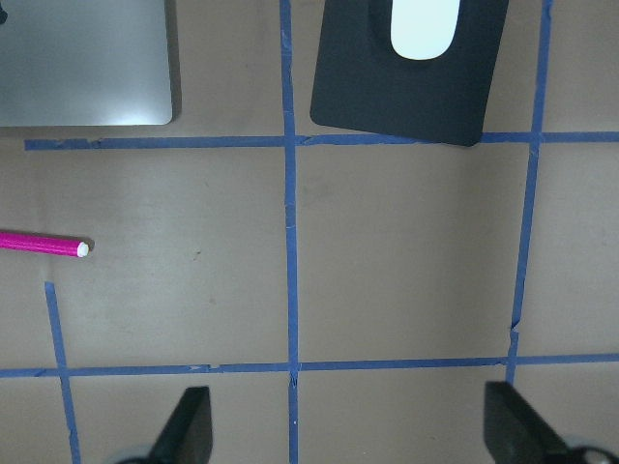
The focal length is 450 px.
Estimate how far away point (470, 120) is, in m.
0.432
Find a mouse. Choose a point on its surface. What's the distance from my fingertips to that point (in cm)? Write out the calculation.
Where the fingertips would meet: pixel (344, 393), depth: about 16.0 cm
Mouse: pixel (424, 29), depth: about 39.9 cm
Forward = object depth - fingertip depth = 39.9 - 16.0 = 23.9 cm
Right of the fingertips: about 8.8 cm
Down from the fingertips: about -23.7 cm
Distance = sqrt(forward^2 + right^2 + down^2) = sqrt(23.9^2 + 8.8^2 + (-23.7)^2) = 34.8 cm
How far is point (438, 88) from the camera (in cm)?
42.5
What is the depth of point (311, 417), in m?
0.502
